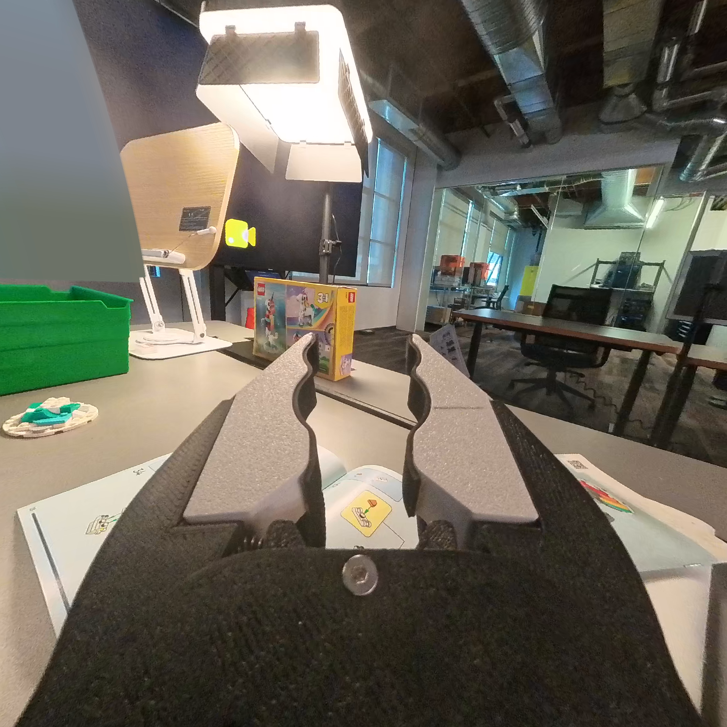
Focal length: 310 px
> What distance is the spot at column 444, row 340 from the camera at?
241.9 centimeters
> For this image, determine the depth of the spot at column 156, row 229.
53.8 centimeters
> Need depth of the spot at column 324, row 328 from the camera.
46.0 centimeters
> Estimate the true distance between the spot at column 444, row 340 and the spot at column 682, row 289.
131.7 centimeters
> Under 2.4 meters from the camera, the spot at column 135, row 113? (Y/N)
Y
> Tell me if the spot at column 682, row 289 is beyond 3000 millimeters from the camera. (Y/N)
N
